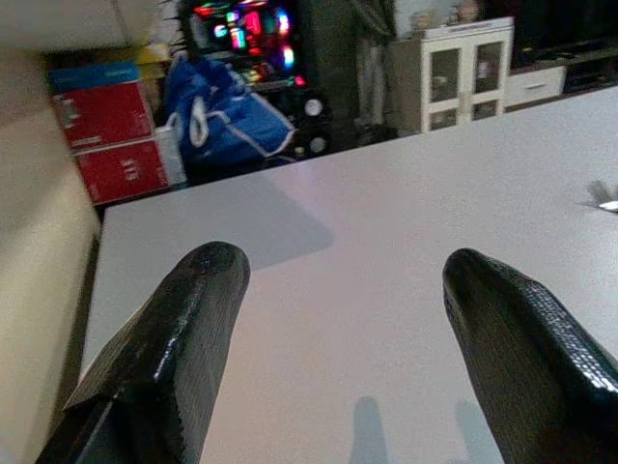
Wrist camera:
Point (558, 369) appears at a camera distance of 61 mm.
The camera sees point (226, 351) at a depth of 90 mm.
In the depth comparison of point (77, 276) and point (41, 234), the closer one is point (41, 234).
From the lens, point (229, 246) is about 96 mm away.
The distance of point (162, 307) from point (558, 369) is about 66 mm.
